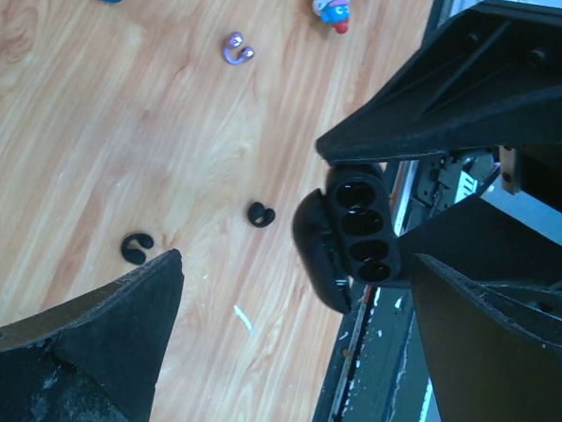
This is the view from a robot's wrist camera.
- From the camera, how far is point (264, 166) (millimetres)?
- Around 401 mm
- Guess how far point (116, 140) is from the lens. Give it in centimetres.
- Around 34 cm
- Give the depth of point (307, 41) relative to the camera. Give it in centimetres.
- Around 43 cm
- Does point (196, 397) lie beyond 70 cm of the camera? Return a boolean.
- False
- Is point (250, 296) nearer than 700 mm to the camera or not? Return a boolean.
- True
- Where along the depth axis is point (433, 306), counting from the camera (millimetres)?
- Around 119 mm
